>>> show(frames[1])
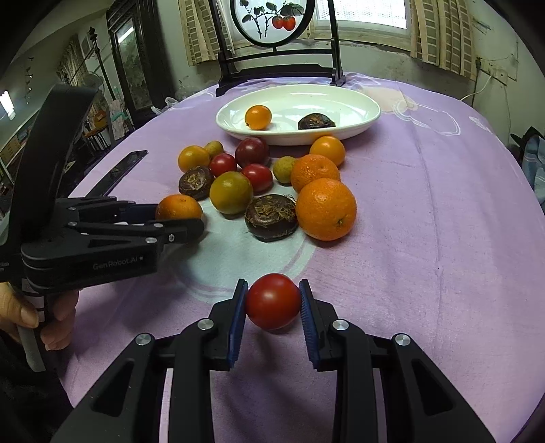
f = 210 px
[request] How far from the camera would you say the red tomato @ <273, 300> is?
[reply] 10.0 cm
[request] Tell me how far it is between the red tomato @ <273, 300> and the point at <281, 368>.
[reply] 4.8 cm
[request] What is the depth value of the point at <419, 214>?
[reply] 15.9 cm
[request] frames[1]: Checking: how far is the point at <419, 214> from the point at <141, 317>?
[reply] 25.7 cm
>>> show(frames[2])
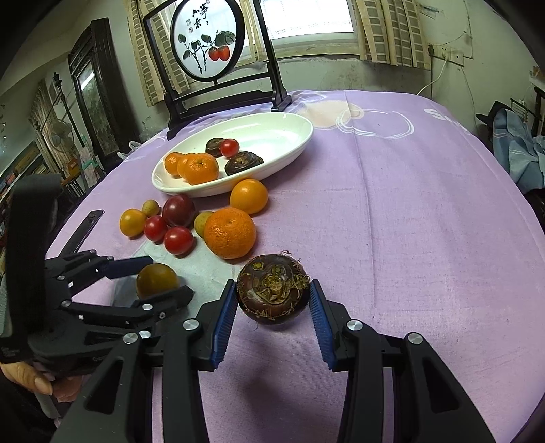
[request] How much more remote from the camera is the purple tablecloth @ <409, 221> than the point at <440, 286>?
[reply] 4.7 cm
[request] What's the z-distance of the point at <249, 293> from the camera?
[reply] 10.7 cm
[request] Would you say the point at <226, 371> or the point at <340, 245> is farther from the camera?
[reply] the point at <340, 245>
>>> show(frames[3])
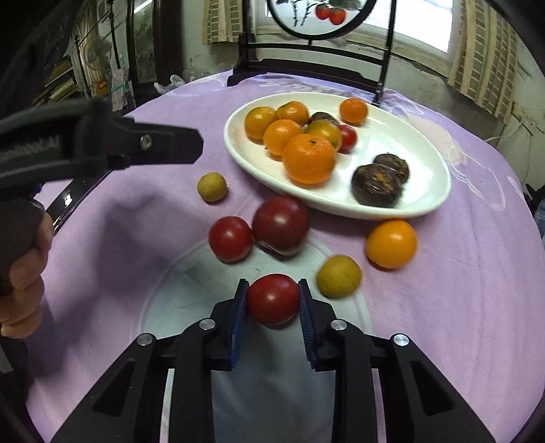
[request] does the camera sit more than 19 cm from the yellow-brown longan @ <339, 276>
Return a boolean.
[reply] false
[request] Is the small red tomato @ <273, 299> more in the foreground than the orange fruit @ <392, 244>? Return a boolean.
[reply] true
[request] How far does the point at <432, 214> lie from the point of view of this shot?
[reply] 17.3 cm
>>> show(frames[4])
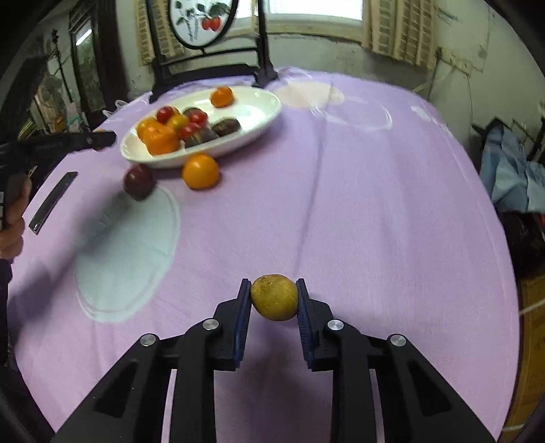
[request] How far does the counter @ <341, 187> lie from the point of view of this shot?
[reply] 20.1 cm
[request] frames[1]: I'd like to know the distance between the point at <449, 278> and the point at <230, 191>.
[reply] 19.2 cm
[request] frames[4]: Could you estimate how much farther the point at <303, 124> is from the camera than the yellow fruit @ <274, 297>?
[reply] 18.6 cm
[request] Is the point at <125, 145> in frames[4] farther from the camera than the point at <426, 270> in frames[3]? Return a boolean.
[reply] true
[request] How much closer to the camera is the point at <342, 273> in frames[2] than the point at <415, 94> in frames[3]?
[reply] 51.4 cm
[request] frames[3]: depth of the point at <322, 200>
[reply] 12.9 cm
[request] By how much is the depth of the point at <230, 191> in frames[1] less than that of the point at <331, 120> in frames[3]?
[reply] 5.2 cm
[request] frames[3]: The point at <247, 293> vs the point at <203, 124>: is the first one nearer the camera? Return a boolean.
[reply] true
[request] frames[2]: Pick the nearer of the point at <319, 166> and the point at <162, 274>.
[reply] the point at <162, 274>
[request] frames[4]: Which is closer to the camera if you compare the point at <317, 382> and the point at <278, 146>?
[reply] the point at <317, 382>
